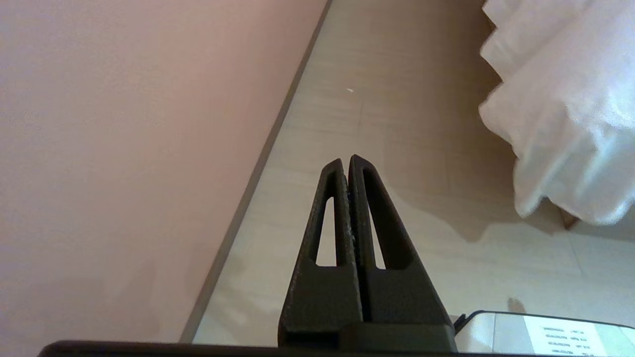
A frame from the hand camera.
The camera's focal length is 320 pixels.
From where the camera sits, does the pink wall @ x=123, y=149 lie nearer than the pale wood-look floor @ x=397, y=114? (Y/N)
Y
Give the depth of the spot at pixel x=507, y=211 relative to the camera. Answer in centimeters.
roughly 90.4 cm
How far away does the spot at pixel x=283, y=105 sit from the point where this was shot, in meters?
roughly 1.103 m
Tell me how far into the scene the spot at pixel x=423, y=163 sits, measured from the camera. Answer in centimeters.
roughly 101.7 cm
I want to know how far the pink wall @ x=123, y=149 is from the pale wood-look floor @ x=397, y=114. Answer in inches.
roughly 37.9 in
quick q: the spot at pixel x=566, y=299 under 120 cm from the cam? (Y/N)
Y
